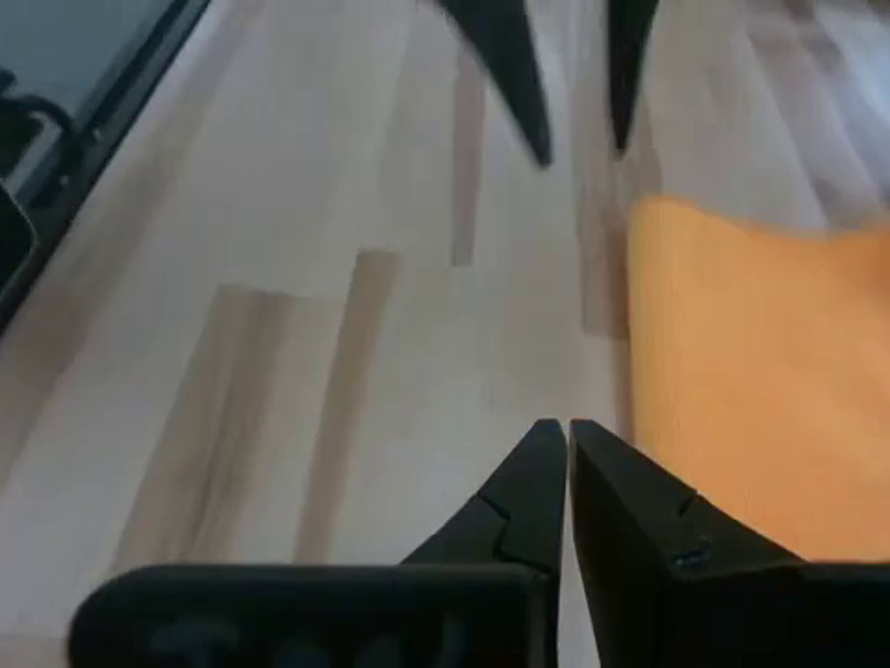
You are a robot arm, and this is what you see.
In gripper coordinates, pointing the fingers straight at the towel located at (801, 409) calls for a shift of 10.2 centimeters right and 4.9 centimeters down.
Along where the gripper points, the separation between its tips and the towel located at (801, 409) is 10.7 centimeters.
